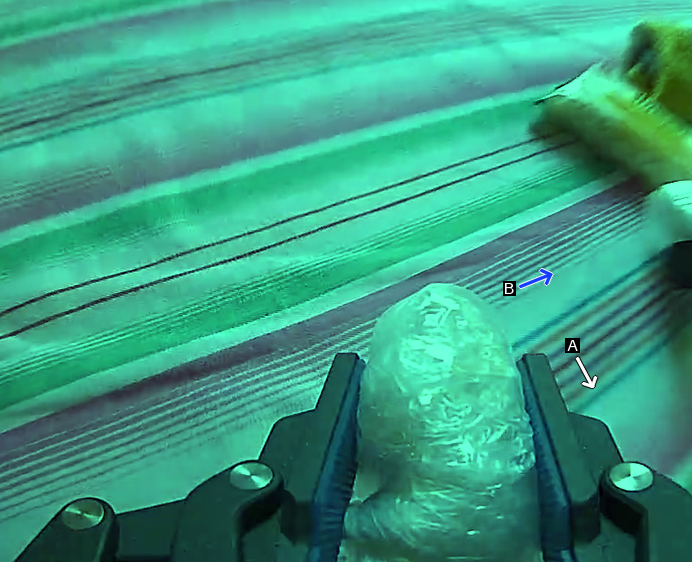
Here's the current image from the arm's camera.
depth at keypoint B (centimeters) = 20.5
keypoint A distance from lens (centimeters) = 18.1
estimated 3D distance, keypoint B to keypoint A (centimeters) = 4.7
